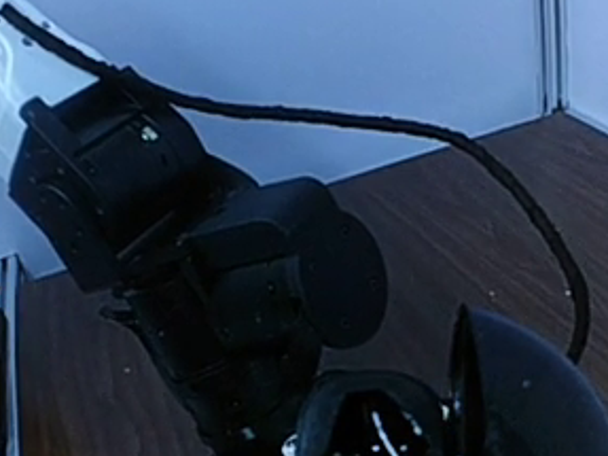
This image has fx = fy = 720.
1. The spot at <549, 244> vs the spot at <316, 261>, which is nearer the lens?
the spot at <316, 261>
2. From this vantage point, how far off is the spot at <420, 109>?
35 inches
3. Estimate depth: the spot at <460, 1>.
33 inches
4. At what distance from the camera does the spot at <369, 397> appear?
4 inches
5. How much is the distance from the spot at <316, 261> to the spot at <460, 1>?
26 inches
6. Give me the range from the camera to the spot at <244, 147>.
32 inches
